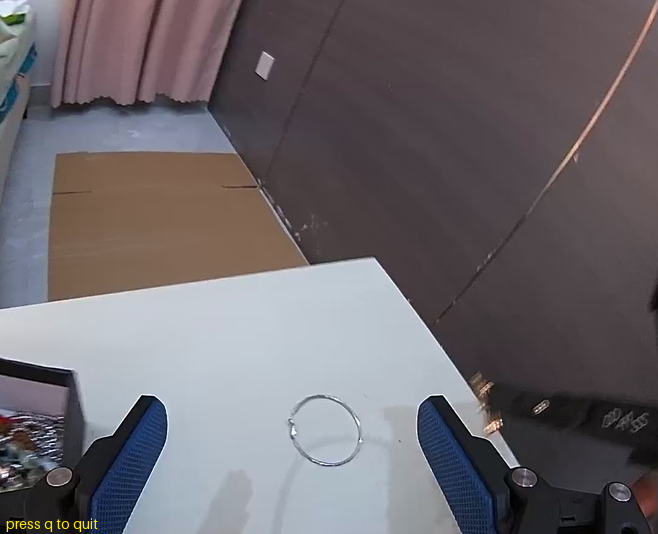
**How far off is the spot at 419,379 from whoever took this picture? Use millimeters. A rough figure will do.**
288

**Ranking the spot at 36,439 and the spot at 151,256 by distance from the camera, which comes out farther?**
spot at 151,256

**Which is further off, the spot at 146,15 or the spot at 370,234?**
spot at 146,15

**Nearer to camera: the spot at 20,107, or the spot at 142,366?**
spot at 142,366

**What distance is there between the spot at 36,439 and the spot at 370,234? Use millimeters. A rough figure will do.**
798

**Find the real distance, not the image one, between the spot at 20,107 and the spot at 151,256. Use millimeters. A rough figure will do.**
708

